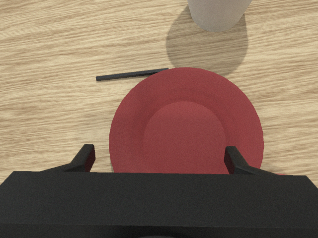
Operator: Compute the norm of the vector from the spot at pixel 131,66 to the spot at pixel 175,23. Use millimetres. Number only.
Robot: 70
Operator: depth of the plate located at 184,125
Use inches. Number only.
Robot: 9.8
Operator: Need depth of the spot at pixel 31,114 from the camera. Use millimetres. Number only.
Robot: 278
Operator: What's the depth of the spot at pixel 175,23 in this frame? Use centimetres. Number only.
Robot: 27.5
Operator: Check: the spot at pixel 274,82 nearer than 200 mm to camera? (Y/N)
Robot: N
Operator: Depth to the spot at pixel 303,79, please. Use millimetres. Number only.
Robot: 247
